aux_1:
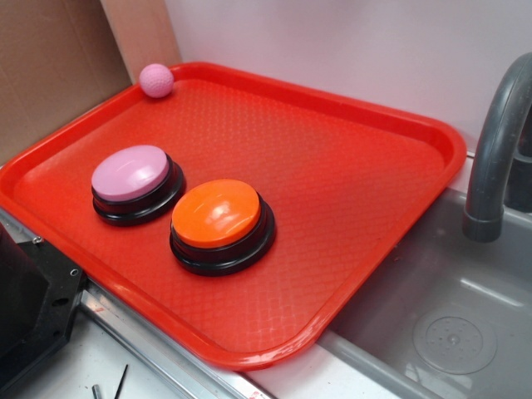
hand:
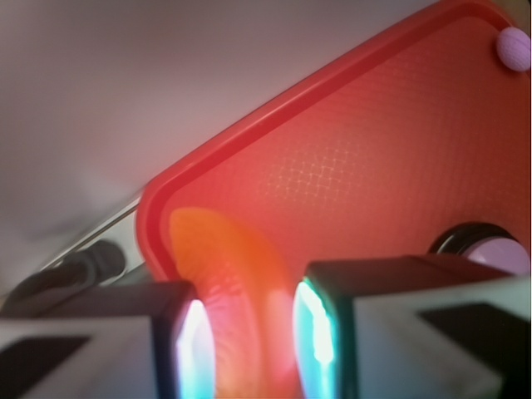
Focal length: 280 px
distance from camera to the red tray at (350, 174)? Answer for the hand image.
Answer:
22.8 cm
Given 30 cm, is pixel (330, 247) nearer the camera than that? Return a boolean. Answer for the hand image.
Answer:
true
